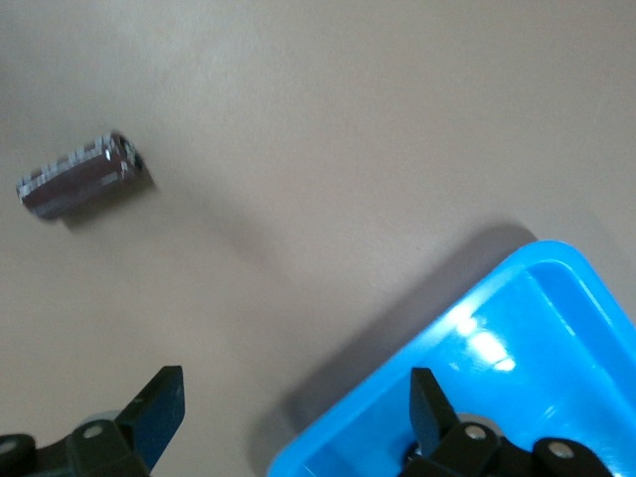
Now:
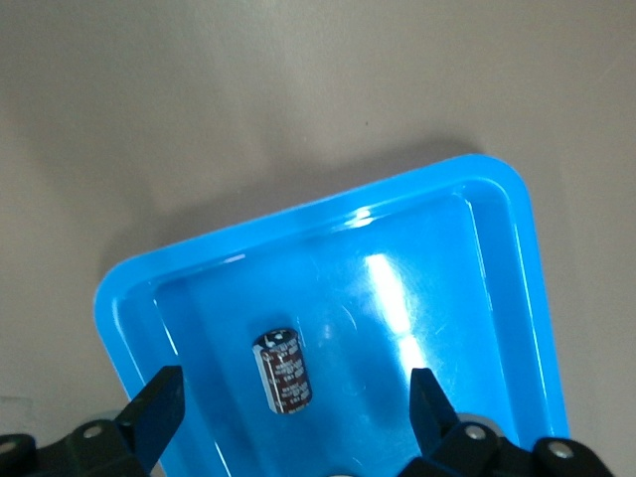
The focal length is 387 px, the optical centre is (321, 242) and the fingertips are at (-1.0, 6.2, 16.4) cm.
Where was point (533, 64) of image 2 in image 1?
[533, 138]
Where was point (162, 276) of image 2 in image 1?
[310, 453]
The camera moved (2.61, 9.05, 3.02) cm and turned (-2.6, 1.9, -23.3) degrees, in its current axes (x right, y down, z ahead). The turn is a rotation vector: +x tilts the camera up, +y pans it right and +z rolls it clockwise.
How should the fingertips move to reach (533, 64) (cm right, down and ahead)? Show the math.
Same point in image 1: (533, 138)
Lens distortion: small
Without the rotation = (533, 138) rotated by (2.6, -1.9, 23.3) degrees = (545, 211)
Parallax in y = 211 - 64 = 147 px
Pixels from centre = 211 - 242 = -31 px
Depth = (focal length * move down - pixels from centre * move ahead) / parallax = (387 * 9.05 - (-31) * 3.02) / 147 = (3502.35 - (-93.62)) / 147 = 3595.97 / 147 = 24.5 cm
Right of the camera ≈ 13.7 cm
Down from the camera ≈ -11.4 cm
From the fingertips = (right, down, depth) - fingertips = (13.7, -11.4, 24.5) - (-1.0, 6.2, 16.4) = (14.7, -17.6, 8.1) cm
Between the fingers? no
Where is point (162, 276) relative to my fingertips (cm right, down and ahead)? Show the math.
Same point in image 1: (310, 453)
Lens distortion: small
Without the rotation = (310, 453) rotated by (2.6, -1.9, 23.3) degrees = (220, 409)
Parallax in y = 409 - 276 = 133 px
Pixels from centre = 409 - 242 = 167 px
Depth = (focal length * move down - pixels from centre * move ahead) / parallax = (387 * 9.05 - 167 * 3.02) / 133 = (3502.35 - 504.34) / 133 = 2998.01 / 133 = 22.5 cm
Right of the camera = (x - centre x) * depth / focal length = (162 - 321) * 22.5 / 387 = -9.2 cm
Down from the camera = (y - centre y) * depth / focal length = (276 - 242) * 22.5 / 387 = 2.0 cm
From the fingertips = (right, down, depth) - fingertips = (-9.2, 2.0, 22.5) - (-1.0, 6.2, 16.4) = (-8.2, -4.2, 6.1) cm
Between the fingers? no
